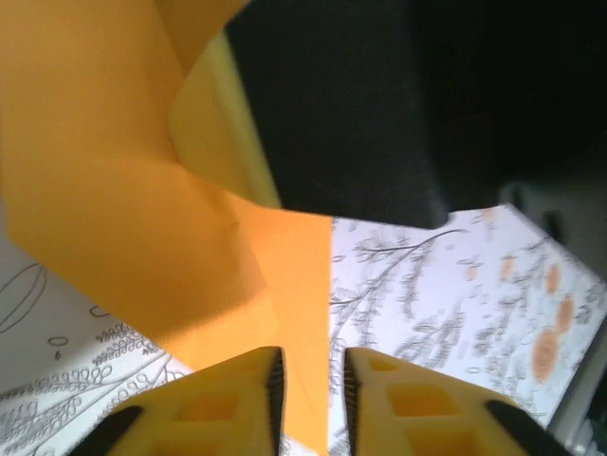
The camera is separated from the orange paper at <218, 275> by 5 inches.
